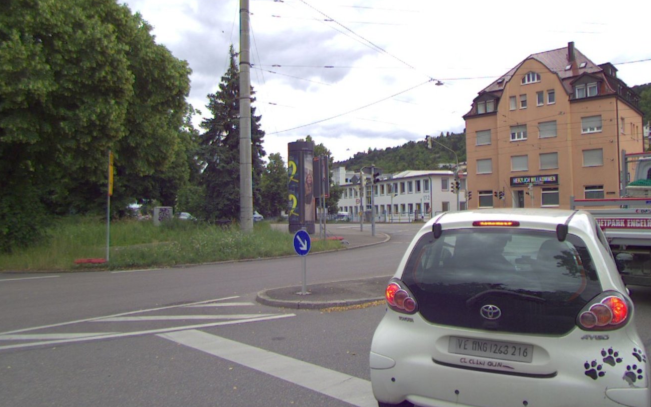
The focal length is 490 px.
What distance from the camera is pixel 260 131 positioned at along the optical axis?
31.9 m

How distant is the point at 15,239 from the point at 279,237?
8853 mm

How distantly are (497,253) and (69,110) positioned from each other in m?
15.1

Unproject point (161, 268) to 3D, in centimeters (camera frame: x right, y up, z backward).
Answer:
(-442, -168, -1335)

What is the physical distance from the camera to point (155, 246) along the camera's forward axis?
1783 cm

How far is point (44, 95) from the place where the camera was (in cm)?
1500

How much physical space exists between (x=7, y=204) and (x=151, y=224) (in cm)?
1316

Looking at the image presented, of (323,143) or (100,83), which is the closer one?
(100,83)

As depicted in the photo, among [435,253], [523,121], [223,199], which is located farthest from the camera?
[523,121]

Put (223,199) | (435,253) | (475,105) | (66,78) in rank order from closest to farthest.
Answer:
(435,253) → (66,78) → (223,199) → (475,105)

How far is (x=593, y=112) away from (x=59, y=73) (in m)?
48.7

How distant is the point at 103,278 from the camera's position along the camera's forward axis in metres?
11.0

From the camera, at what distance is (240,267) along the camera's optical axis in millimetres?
12818

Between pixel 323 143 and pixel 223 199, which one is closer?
pixel 223 199

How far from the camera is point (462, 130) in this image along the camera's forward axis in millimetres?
57326

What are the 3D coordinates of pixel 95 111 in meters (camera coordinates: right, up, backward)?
(-7.40, 2.84, -15.85)

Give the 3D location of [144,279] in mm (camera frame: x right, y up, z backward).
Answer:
(-3933, -1585, -10718)

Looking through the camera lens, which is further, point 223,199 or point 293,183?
point 223,199

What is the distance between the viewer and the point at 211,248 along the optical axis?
17.1 metres

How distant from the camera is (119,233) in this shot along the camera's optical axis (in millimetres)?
27792

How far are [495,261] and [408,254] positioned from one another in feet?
3.45

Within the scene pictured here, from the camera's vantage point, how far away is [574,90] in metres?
50.1

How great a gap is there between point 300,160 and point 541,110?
35410 mm
